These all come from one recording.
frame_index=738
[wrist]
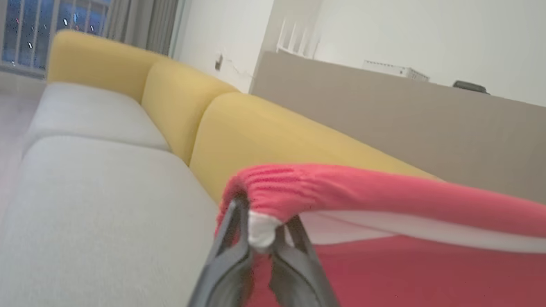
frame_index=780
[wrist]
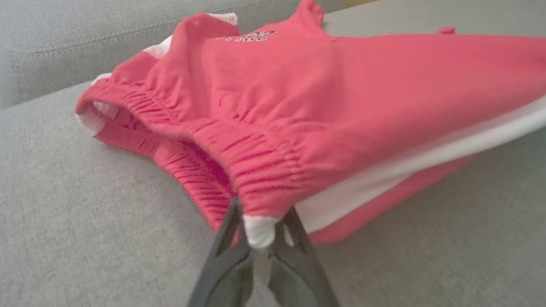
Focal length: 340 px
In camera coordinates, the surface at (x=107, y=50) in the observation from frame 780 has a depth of 16.8 inches.
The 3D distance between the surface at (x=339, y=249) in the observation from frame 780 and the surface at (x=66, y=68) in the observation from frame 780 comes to 16.0 inches.
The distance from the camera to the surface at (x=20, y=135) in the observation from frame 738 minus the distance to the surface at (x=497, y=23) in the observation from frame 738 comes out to 36.6 inches.
